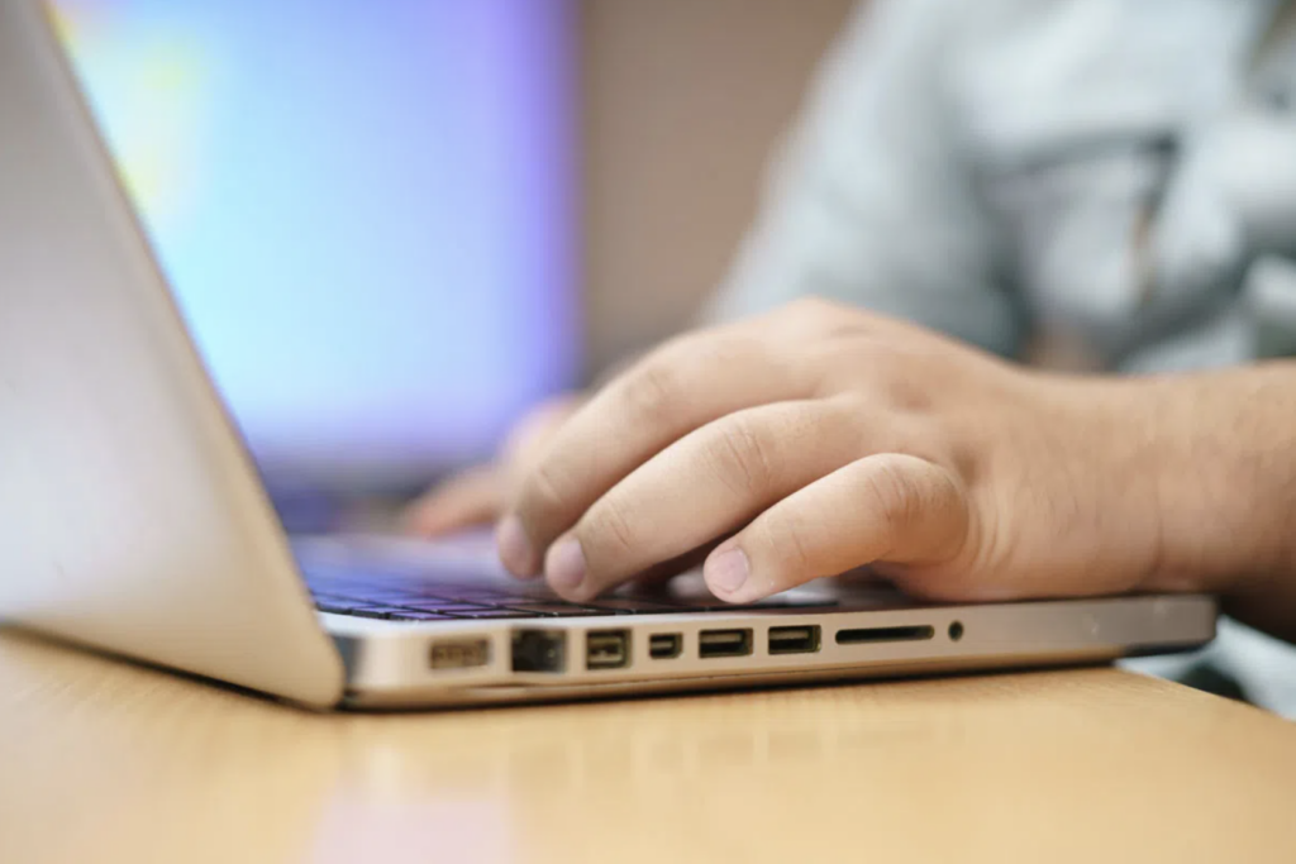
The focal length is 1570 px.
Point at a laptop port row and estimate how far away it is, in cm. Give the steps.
Pixel: (673, 645)
Edges: (433, 657), (962, 630)
Span in the image = sqrt((962 - 433)**2 + (657 - 630)**2) = 530 px
True span ~ 11.9 cm
Distance from the camera = focal length * true span / span in the image = 1570 * 11.9 / 530 = 35.3 cm
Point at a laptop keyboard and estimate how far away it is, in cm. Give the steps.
Pixel: (491, 600)
Edges: (313, 592), (833, 604)
Span in the image = sqrt((833 - 313)**2 + (604 - 592)**2) = 520 px
True span ~ 13.1 cm
Distance from the camera = focal length * true span / span in the image = 1570 * 13.1 / 520 = 39.6 cm
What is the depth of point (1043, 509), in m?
0.43
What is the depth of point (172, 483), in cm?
32.5
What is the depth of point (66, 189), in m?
0.32
